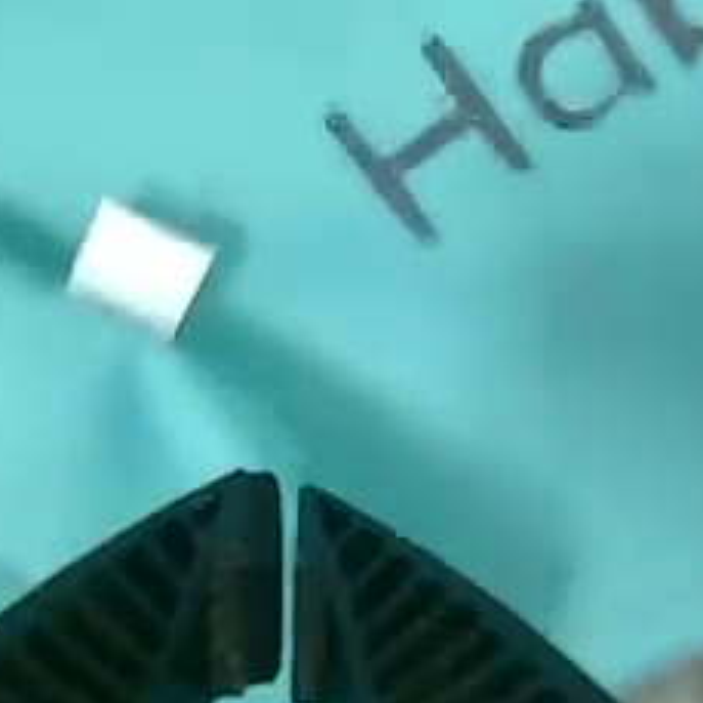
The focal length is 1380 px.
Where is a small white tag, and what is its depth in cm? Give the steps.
Position in the image: (139, 262)
Edges: (79, 239), (202, 296)
Span in the image = sqrt((202 - 79)^2 + (296 - 239)^2) = 136 px
Actual span ≈ 1.6 cm
Distance from the camera = focal length * actual span / span in the image = 1380 * 1.6 / 136 = 16.2 cm
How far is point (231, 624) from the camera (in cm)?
11.6
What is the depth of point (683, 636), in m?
0.188
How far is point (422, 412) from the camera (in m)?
0.175
